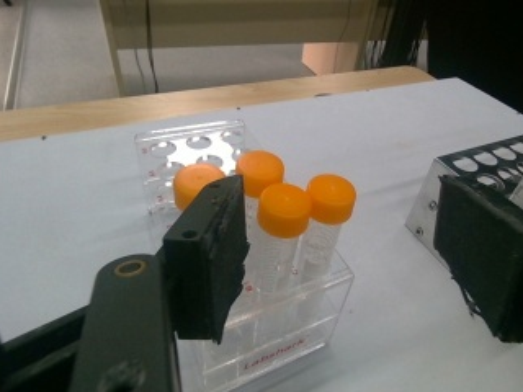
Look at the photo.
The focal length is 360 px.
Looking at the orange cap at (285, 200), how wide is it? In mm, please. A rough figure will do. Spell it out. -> Nineteen millimetres
